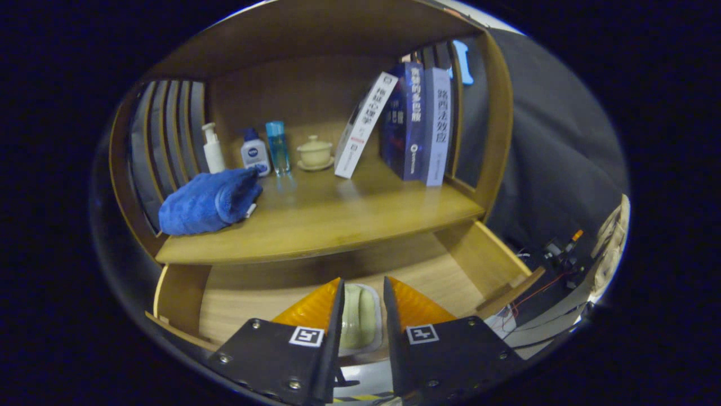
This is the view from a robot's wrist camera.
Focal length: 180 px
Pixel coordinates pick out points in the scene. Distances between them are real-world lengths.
straight-line distance point (381, 274) to point (484, 157) = 26.3 cm
camera-nearest of point (216, 154) and point (484, 157) = point (484, 157)
dist point (213, 229) to point (216, 154) = 22.8 cm
point (381, 274) depth = 27.5 cm
point (284, 301) observed depth = 22.4 cm
distance camera to point (461, 244) = 27.9 cm
camera range to point (213, 229) = 20.5 cm
point (277, 163) distance from lens = 37.4 cm
